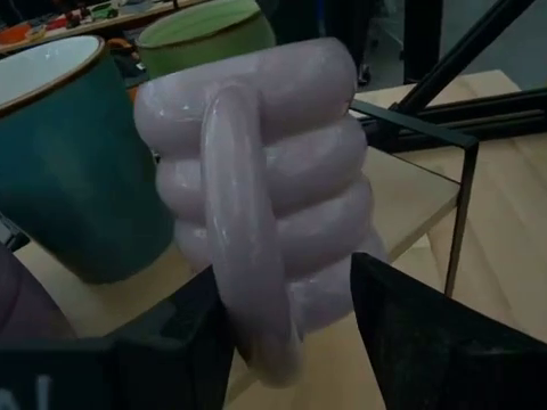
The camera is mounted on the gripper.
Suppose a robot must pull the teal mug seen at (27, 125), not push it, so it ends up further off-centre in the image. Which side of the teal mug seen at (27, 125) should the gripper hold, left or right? left
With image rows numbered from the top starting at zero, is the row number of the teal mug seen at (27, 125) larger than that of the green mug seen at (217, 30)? yes
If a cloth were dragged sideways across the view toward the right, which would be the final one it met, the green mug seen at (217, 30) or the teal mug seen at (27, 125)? the green mug
